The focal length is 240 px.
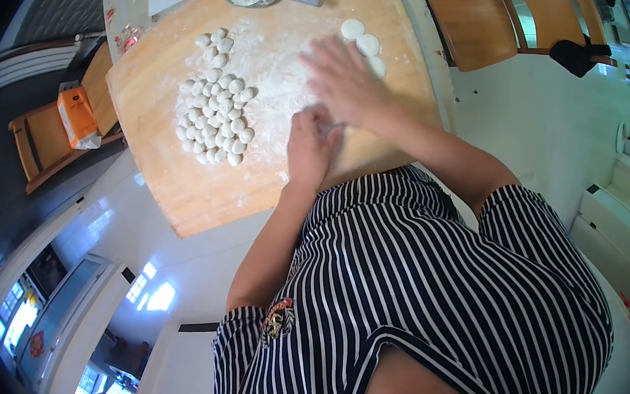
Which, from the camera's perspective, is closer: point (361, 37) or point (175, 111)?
point (361, 37)

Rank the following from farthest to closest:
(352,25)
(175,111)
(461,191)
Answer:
(175,111), (352,25), (461,191)

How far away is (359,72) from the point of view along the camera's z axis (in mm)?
341

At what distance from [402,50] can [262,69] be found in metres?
0.27

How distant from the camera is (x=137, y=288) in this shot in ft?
13.48

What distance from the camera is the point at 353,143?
453 millimetres

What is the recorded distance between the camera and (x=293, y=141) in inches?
15.14

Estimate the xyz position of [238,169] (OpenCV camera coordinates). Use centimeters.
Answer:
(-15.9, -5.7, 47.4)

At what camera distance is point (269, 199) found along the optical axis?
0.52 metres

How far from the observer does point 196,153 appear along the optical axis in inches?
17.87

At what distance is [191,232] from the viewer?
0.56 metres

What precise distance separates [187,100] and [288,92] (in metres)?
0.21

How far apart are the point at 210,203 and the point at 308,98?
1.047 ft

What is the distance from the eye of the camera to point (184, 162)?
1.550ft

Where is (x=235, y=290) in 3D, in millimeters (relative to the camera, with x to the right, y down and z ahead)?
(-116, 136, 311)

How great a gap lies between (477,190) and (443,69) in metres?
0.31

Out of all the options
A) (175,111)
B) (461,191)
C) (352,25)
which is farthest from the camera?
(175,111)

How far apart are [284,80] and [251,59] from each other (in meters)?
0.08

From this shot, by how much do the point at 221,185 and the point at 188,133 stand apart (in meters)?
0.14

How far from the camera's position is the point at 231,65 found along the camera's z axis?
1.269 feet

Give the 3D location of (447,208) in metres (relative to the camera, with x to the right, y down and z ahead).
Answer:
(0.227, 0.019, 0.360)
